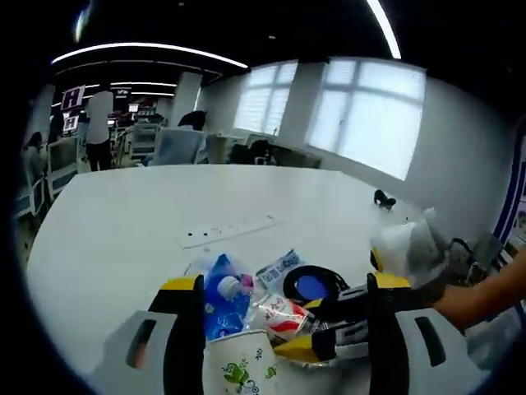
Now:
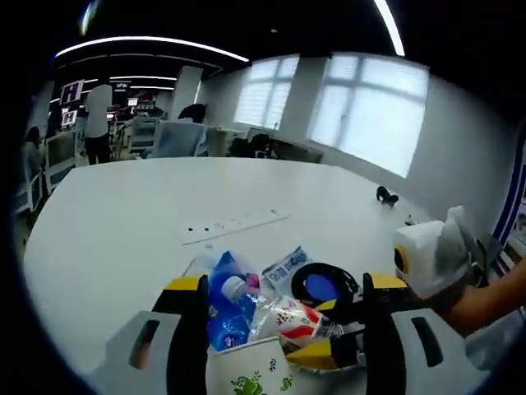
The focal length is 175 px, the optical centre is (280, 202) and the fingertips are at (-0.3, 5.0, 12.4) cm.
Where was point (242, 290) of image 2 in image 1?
[237, 288]
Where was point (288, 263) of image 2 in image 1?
[281, 265]
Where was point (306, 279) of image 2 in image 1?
[297, 280]
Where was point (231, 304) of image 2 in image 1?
[226, 301]
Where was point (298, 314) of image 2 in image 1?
[285, 311]
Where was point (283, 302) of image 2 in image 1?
[271, 299]
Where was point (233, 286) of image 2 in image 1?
[228, 285]
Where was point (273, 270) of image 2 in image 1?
[266, 272]
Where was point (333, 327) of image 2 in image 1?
[318, 324]
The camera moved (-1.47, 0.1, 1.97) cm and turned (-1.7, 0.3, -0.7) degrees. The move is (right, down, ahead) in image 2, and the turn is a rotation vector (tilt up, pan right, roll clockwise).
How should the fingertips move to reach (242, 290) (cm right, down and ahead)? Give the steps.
In image 1: (237, 288)
Lens distortion: too large to triangulate
Depth ≈ 18.3 cm
Right of the camera ≈ -4.4 cm
Down from the camera ≈ 10.3 cm
From the fingertips = (right, down, depth) - fingertips = (-4.4, 10.3, 18.3) - (-0.3, 5.0, 12.4) = (-4.1, 5.3, 5.9) cm
If I closed now, would that point be between the fingertips? no
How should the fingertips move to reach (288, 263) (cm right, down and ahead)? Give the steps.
In image 1: (281, 265)
Lens distortion: small
Without the rotation = (281, 265) rotated by (1.7, -0.3, 0.7) degrees = (279, 259)
Shift in x = 279 - 288 = -9 px, too small to triangulate
Depth ≈ 27.1 cm
Right of the camera ≈ 1.4 cm
Down from the camera ≈ 9.9 cm
From the fingertips = (right, down, depth) - fingertips = (1.4, 9.9, 27.1) - (-0.3, 5.0, 12.4) = (1.7, 4.9, 14.7) cm
If I closed now, would that point be between the fingertips? no
